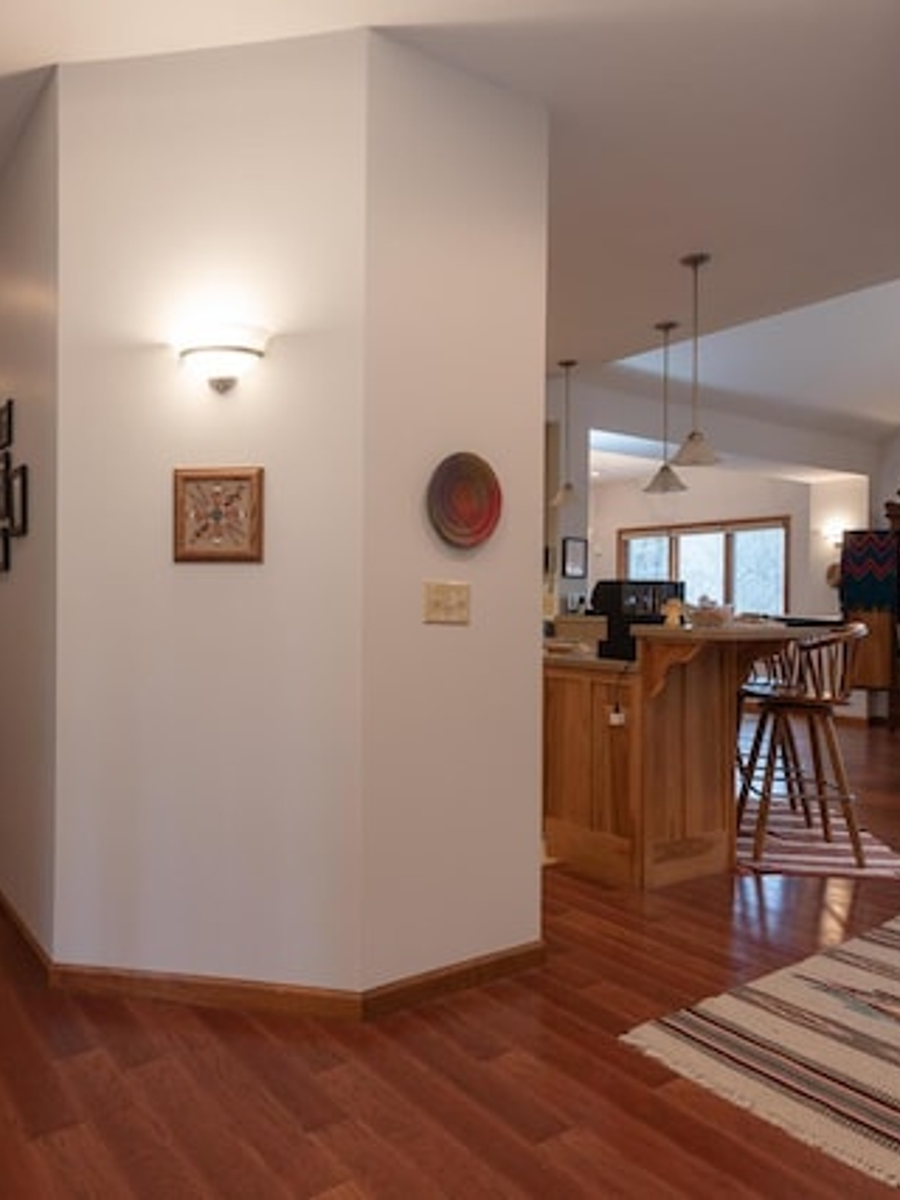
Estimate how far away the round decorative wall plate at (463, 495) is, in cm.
256.8
